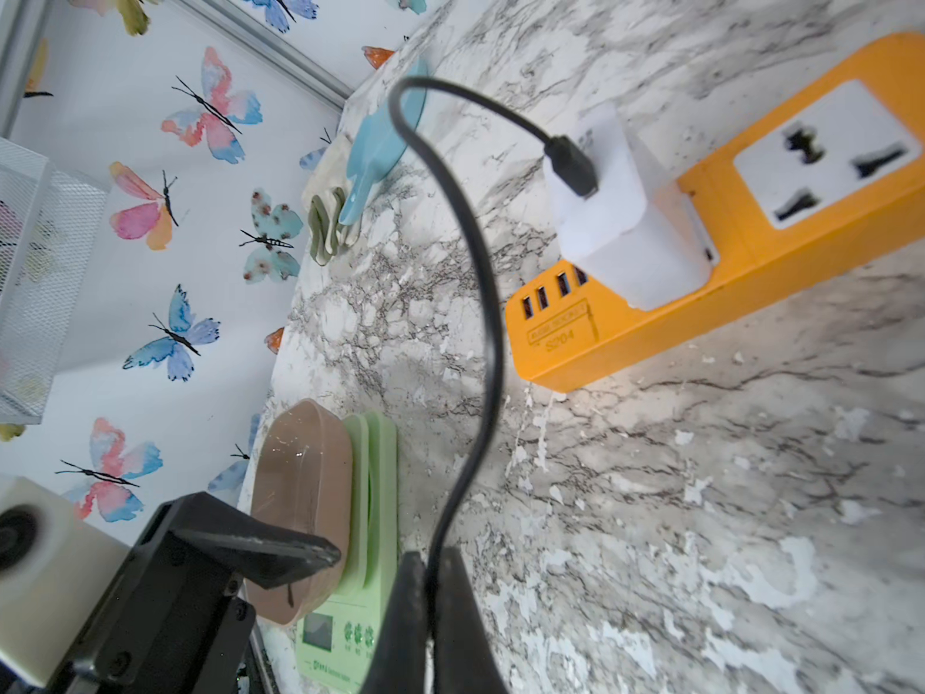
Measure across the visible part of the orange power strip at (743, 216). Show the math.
Physical size ≈ 5.6 cm
Edge pixels: (715, 152), (780, 299)
Size in the image = sqrt((780 - 715)^2 + (299 - 152)^2) = 161 px
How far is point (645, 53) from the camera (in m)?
0.218
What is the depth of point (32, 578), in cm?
12.5
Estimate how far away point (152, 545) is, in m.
0.166
